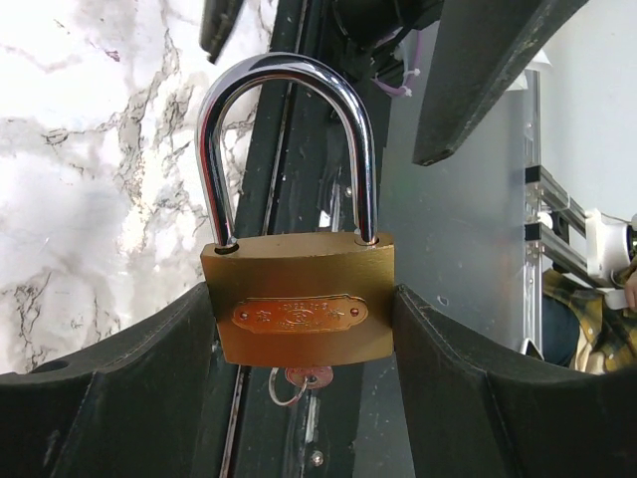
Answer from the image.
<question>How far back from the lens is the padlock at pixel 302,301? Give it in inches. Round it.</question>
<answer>5 in</answer>
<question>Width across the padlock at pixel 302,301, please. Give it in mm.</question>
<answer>54 mm</answer>
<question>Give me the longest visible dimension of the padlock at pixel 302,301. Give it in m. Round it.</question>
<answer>0.11 m</answer>
